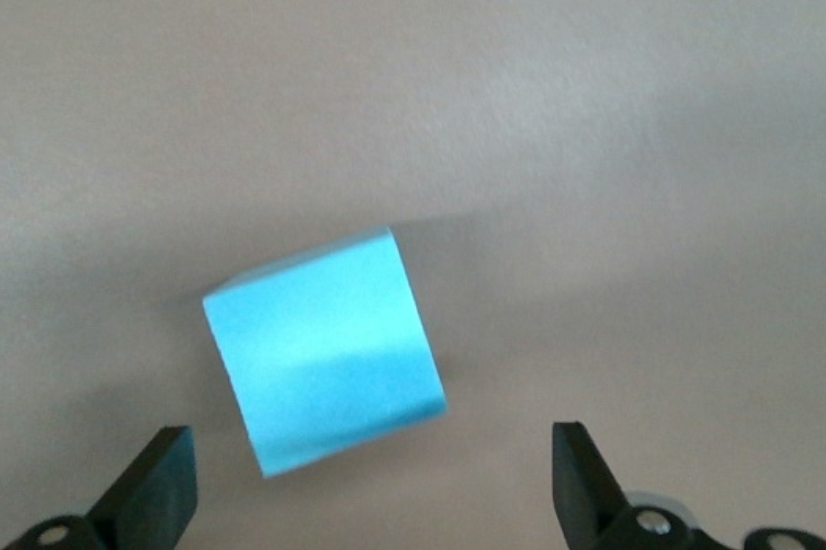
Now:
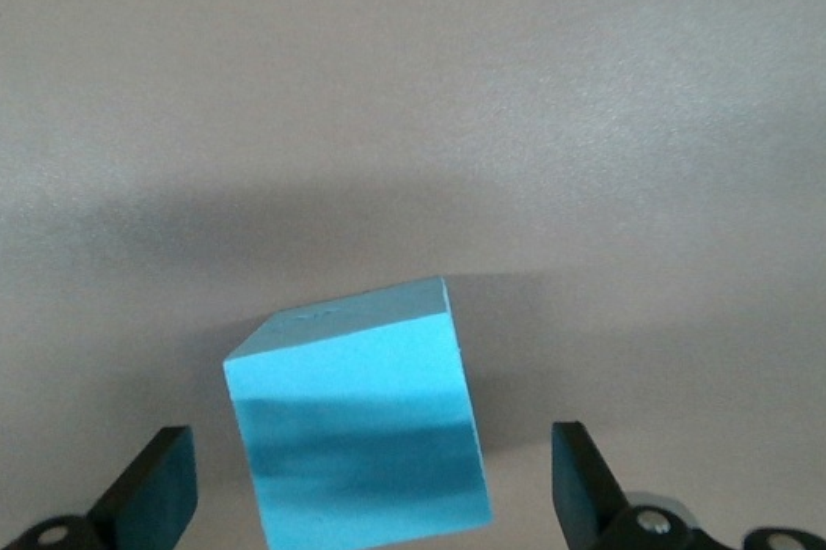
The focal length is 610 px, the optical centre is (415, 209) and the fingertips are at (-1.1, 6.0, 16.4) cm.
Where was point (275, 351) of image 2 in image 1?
[247, 285]
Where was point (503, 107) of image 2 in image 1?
[424, 73]
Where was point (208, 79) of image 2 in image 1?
[158, 68]
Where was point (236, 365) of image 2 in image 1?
[214, 302]
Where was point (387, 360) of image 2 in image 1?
[347, 286]
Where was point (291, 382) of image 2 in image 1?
[264, 312]
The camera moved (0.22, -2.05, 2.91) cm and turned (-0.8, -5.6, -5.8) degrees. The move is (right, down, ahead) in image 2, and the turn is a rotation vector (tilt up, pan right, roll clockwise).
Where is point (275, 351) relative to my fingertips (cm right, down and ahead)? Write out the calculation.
Same point in image 1: (247, 285)
Lens distortion: small
Corrected for the turn = (247, 285) rotated by (0.8, 5.6, 5.8) degrees = (304, 261)
Disparity in y = 261 - 351 = -90 px
Pixels from centre = 261 - 209 = 52 px
Depth = (focal length * move down - pixels from centre * move ahead) / disparity = (610 * (-2.05) - 52 * 2.91) / (-90) = (-1250.5 - 151.32) / (-90) = -1401.82 / (-90) = 15.6 cm
Right of the camera = (x - centre x) * depth / focal length = (275 - 415) * 15.6 / 610 = -3.6 cm
Down from the camera = (y - centre y) * depth / focal length = (351 - 209) * 15.6 / 610 = 3.6 cm
Offset = (right, down, depth) - fingertips = (-3.6, 3.6, 15.6) - (-1.1, 6.0, 16.4) = (-2.5, -2.4, -0.8) cm
Between the fingers? no
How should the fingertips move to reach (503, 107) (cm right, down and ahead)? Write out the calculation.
Same point in image 1: (424, 73)
Lens distortion: small
Corrected for the turn = (424, 73) rotated by (0.8, 5.6, 5.8) degrees = (498, 68)
Disparity in y = 68 - 107 = -39 px
Pixels from centre = 68 - 209 = -141 px
Depth = (focal length * move down - pixels from centre * move ahead) / disparity = (610 * (-2.05) - (-141) * 2.91) / (-39) = (-1250.5 - (-410.31)) / (-39) = -840.19 / (-39) = 21.5 cm
Right of the camera = (x - centre x) * depth / focal length = (503 - 415) * 21.5 / 610 = 3.1 cm
Down from the camera = (y - centre y) * depth / focal length = (107 - 209) * 21.5 / 610 = -3.6 cm
Offset = (right, down, depth) - fingertips = (3.1, -3.6, 21.5) - (-1.1, 6.0, 16.4) = (4.2, -9.6, 5.1) cm
Between the fingers? no
